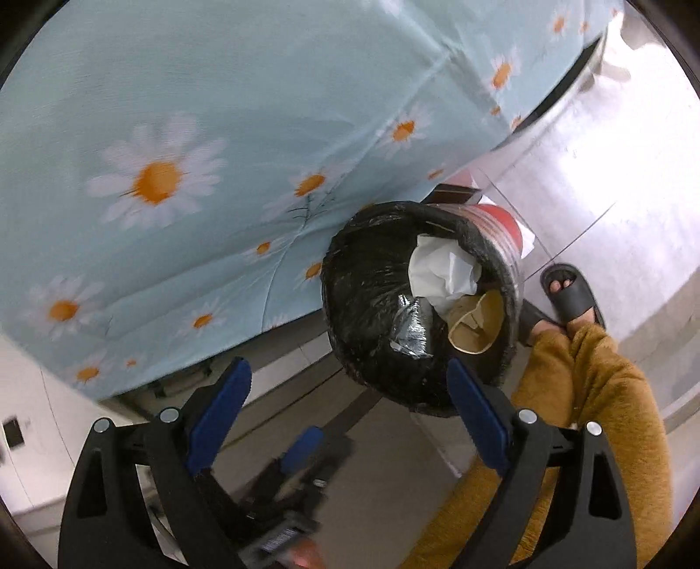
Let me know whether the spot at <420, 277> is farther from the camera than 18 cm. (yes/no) yes
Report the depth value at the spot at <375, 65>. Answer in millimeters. I'd estimate 92 mm.
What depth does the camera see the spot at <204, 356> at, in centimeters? Approximately 28.9 cm.
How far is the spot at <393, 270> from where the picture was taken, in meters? The camera is 0.385 m from the spot at <393, 270>.
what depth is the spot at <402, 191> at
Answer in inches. About 10.4 in.
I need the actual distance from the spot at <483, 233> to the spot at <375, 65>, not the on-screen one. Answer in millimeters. approx 171 mm
